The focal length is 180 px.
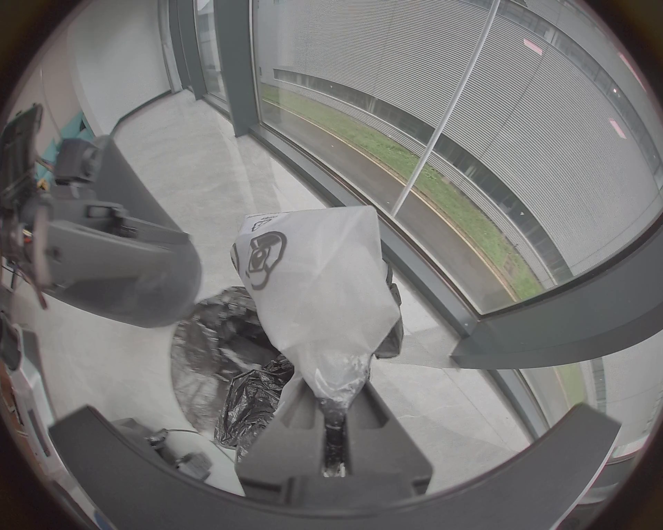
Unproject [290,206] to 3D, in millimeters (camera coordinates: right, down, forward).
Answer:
(-145, -217, 633)

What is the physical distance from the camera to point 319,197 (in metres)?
0.660

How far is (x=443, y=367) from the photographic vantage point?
0.440 metres

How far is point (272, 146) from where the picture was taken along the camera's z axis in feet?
2.417

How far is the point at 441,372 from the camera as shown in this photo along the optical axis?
1.424 feet

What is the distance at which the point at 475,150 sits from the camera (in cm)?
26.6

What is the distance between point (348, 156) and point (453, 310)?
24.07 inches

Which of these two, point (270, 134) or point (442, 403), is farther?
point (270, 134)

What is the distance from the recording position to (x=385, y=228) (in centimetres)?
57.0

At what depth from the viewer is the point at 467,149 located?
0.280 m

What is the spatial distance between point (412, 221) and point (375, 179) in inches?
7.06

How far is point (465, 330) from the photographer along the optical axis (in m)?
0.449

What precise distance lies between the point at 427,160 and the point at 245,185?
665 millimetres

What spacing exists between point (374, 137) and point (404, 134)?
98mm

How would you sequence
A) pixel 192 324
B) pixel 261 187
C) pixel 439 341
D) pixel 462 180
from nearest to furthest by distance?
pixel 192 324
pixel 462 180
pixel 439 341
pixel 261 187

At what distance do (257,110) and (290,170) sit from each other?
49.9cm

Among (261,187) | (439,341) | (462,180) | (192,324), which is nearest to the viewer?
(192,324)

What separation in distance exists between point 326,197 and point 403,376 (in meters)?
0.648

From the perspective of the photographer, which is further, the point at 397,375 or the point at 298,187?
the point at 298,187

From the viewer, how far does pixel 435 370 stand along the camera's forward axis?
437mm

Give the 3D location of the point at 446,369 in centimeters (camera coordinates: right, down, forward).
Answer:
(35.4, 31.4, 43.8)

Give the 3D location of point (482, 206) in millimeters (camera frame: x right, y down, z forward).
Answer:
(352, -136, 323)

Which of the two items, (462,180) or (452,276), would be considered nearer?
(462,180)
